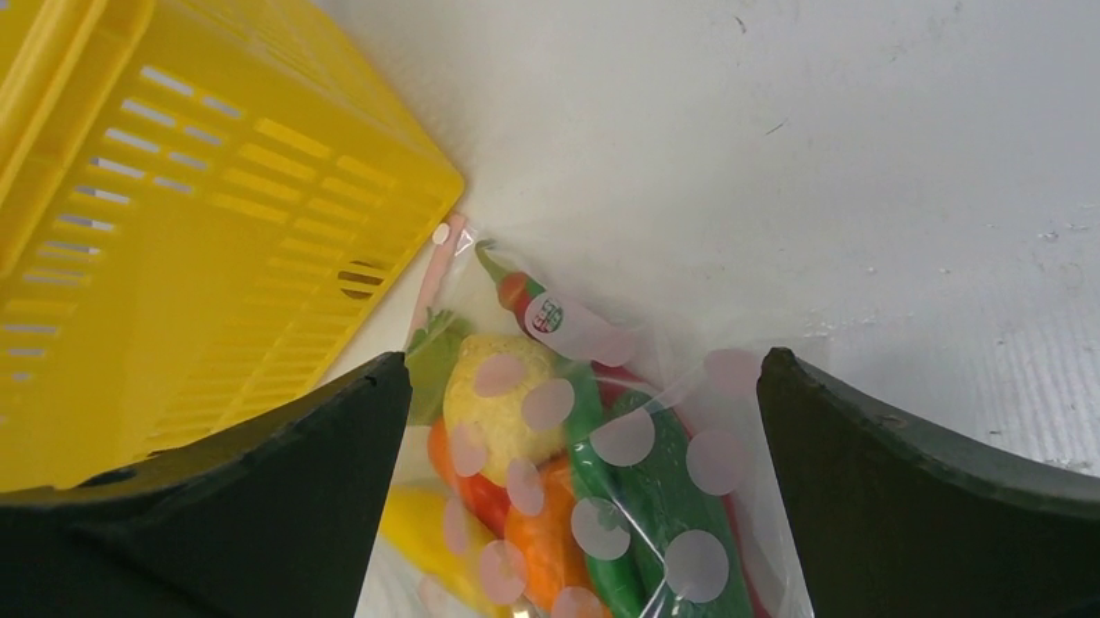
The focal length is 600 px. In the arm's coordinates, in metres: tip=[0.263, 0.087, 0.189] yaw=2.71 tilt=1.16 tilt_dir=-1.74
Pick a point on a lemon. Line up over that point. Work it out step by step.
Lemon: at (510, 394)
Spot straight below the gripper: (765, 387)
Error right in the picture ≈ -0.100 m
Error up in the picture ≈ -0.003 m
Picture right, in the arm's axes = (cos(yaw), sin(yaw)) = (cos(2.71), sin(2.71)) = (-0.908, 0.418)
Picture up, in the arm's axes = (-sin(yaw), cos(yaw)) = (-0.418, -0.908)
Move = error right × picture right + error up × picture up = -0.100 × (-0.908, 0.418) + (-0.003) × (-0.418, -0.908) = (0.092, -0.039) m
Goal = tip + move = (0.263, 0.087) + (0.092, -0.039) = (0.355, 0.048) m
Distance to move = √(0.092² + (-0.039)²) = 0.100 m
Lined up to begin with (within 0.02 m)? 0.100 ≥ 0.02, so no
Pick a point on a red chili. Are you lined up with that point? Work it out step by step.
Red chili: at (524, 297)
Spot straight below the gripper: (765, 387)
Error right in the picture ≈ -0.131 m
Error up in the picture ≈ 0.054 m
Picture right, in the arm's axes = (cos(yaw), sin(yaw)) = (cos(2.71), sin(2.71)) = (-0.908, 0.418)
Picture up, in the arm's axes = (-sin(yaw), cos(yaw)) = (-0.418, -0.908)
Move = error right × picture right + error up × picture up = -0.131 × (-0.908, 0.418) + 0.054 × (-0.418, -0.908) = (0.096, -0.104) m
Goal = tip + move = (0.263, 0.087) + (0.096, -0.104) = (0.359, -0.017) m
Distance to move = √(0.096² + (-0.104)²) = 0.142 m
Lined up (within 0.02 m)? 0.142 ≥ 0.02, so no
